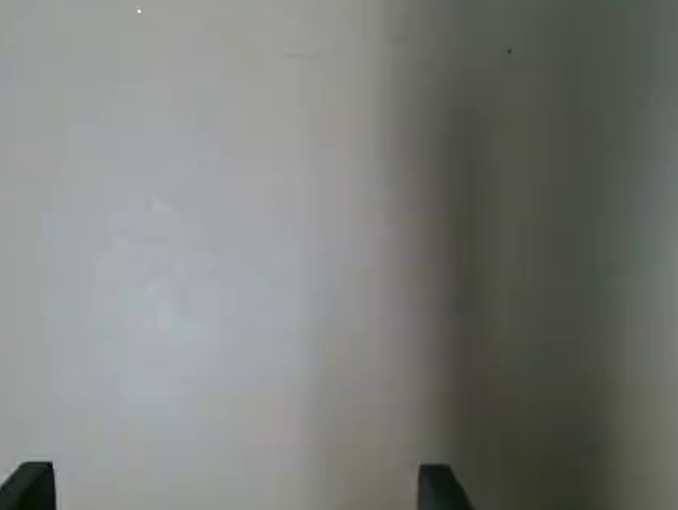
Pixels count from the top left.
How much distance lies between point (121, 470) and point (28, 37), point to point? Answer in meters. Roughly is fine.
My estimate is 0.43m.
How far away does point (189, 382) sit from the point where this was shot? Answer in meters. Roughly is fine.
I'd say 0.60m.
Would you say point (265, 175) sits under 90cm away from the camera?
Yes
